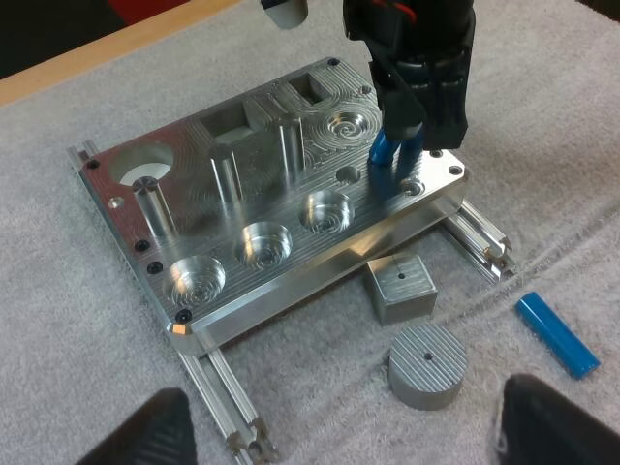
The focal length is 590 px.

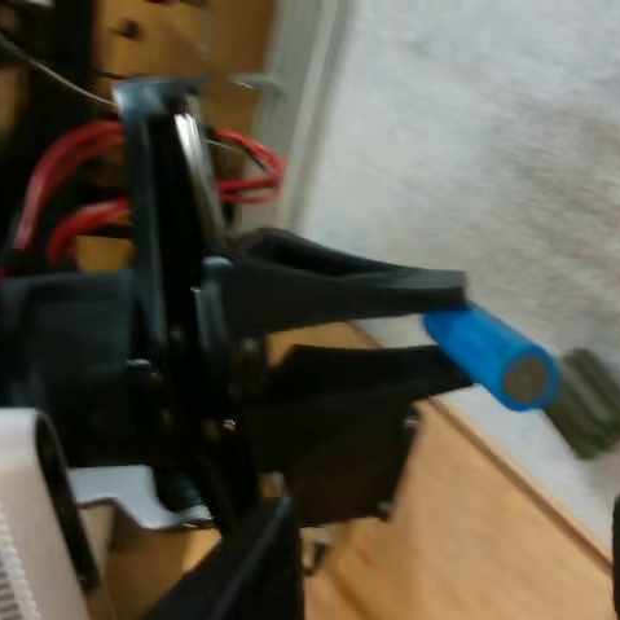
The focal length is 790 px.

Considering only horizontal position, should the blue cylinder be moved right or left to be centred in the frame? left
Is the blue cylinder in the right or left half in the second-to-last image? right
